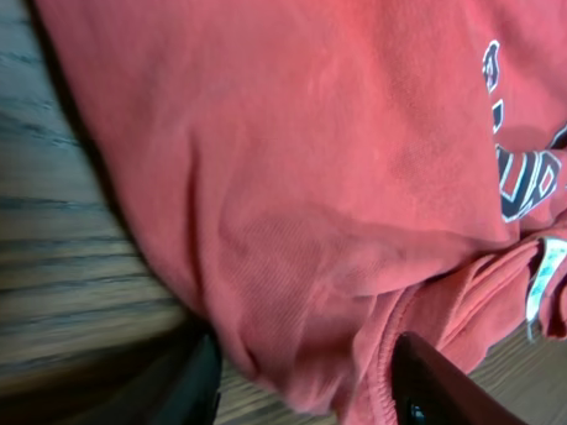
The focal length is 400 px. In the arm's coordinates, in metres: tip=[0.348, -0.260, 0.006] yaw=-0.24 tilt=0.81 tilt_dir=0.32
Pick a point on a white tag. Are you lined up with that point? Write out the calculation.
White tag: pixel (556, 246)
Spot straight below the gripper: (293, 341)
Offset right in the image: about 0.126 m
Offset up in the image: about 0.012 m
Image right, in the arm's axes = (cos(yaw), sin(yaw)) = (cos(-0.24), sin(-0.24)) = (0.971, -0.238)
Image up, in the arm's axes = (-sin(yaw), cos(yaw)) = (0.238, 0.971)
Move = offset right * image right + offset up * image up = 0.126 * (0.971, -0.238) + 0.012 * (0.238, 0.971) = (0.125, -0.018) m
New position = tip + move = (0.348, -0.260) + (0.125, -0.018) = (0.473, -0.278) m
Length of the move = sqrt(0.125^2 + (-0.018)^2) = 0.126 m
Lined up (within 0.02 m)? 0.126 >= 0.02, so no
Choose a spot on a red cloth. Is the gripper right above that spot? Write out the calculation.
Red cloth: pixel (292, 109)
Spot straight below the gripper: (293, 341)
Offset right in the image: about 0.003 m
Offset up in the image: about 0.056 m
Image right, in the arm's axes = (cos(yaw), sin(yaw)) = (cos(-0.24), sin(-0.24)) = (0.971, -0.238)
Image up, in the arm's axes = (-sin(yaw), cos(yaw)) = (0.238, 0.971)
Move = offset right * image right + offset up * image up = 0.003 * (0.971, -0.238) + 0.056 * (0.238, 0.971) = (0.016, 0.054) m
New position = tip + move = (0.348, -0.260) + (0.016, 0.054) = (0.364, -0.206) m
Length of the move = sqrt(0.016^2 + 0.054^2) = 0.056 m
Lined up (within 0.02 m)? 0.056 >= 0.02, so no
